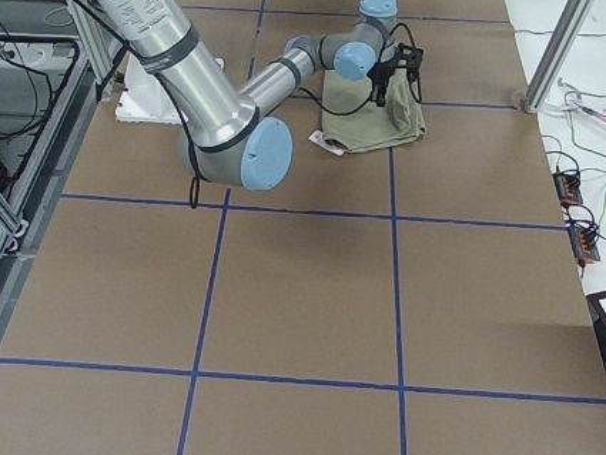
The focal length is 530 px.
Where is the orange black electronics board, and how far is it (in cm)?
(568, 183), 137.6 cm
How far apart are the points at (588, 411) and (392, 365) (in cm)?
36.4
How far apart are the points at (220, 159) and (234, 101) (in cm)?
9.1
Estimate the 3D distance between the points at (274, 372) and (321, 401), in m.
0.105
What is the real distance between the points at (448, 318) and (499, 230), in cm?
27.4
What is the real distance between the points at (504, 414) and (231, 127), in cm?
72.0
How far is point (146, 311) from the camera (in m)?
1.096
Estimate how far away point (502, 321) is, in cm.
108.6
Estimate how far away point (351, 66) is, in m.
1.071
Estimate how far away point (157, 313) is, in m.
1.093
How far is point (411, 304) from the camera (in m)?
1.110
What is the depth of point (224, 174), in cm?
85.4
